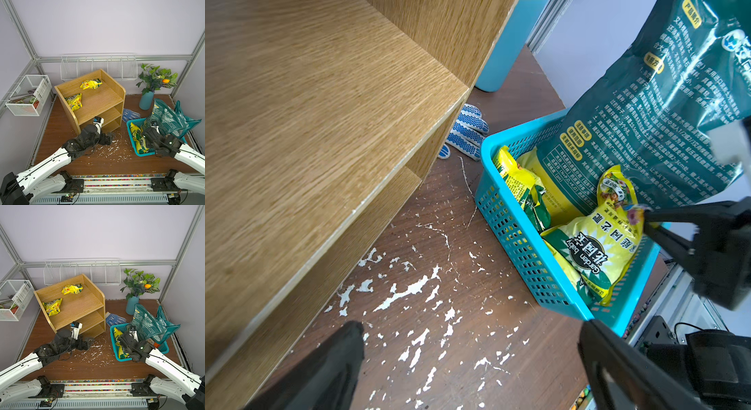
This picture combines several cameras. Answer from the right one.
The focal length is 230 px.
Range to the bag at pixel (595, 249)? Report lengths in metres. Reply in plain English. Depth: 0.289 m.
distance from camera to point (430, 389)? Report lengths in metres. Reply in plain English. Close to 0.245 m.
Depth estimate for point (589, 270), please. Report lengths in metres. Reply in plain English. It's roughly 0.291 m from the lens.
Need depth of point (345, 30) from the camera. Report lengths in metres. Reply in plain English. The depth is 0.160 m.
Next, the distance between point (704, 307) and the bag at pixel (595, 249). Report lengths in metres. Reply in plain English. Just about 0.506 m.
closer to camera: point (312, 256) or point (435, 47)? Reply in plain English. Point (312, 256), I think.
Along the viewing direction, how far away is point (704, 307)? Report lengths in metres. Reply in plain English. It's roughly 0.567 m from the lens.
